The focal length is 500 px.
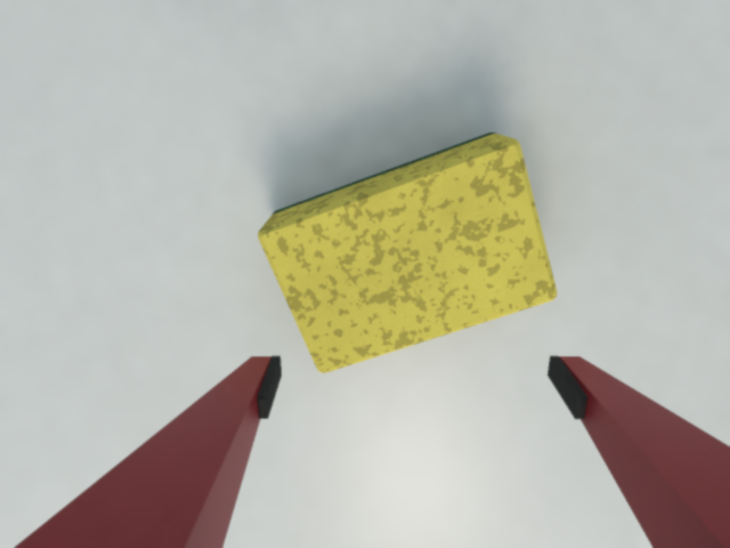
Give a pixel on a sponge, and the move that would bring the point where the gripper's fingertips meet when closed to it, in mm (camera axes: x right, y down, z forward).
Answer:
(412, 252), offset (5, -28, 57)

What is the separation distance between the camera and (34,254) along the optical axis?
205 mm

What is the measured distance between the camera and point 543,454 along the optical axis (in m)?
0.238

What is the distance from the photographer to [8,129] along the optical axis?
0.620 ft

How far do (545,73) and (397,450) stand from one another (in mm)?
174

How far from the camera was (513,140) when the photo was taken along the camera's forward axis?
6.33 inches

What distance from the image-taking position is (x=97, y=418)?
232mm

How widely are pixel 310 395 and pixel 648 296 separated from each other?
0.499ft

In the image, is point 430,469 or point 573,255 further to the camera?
point 430,469

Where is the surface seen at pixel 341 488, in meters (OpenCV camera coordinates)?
(-0.011, 0.105, 0.245)

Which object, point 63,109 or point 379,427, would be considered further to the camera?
point 379,427

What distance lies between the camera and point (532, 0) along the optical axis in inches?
6.85

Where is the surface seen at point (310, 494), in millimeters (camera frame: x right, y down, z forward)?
(-27, 109, 247)

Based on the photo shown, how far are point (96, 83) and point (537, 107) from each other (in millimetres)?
163

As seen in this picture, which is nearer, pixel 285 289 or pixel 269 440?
pixel 285 289

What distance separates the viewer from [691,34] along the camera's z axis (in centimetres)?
17.7

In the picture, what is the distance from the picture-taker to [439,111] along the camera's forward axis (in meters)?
0.186

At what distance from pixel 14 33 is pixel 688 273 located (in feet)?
0.898
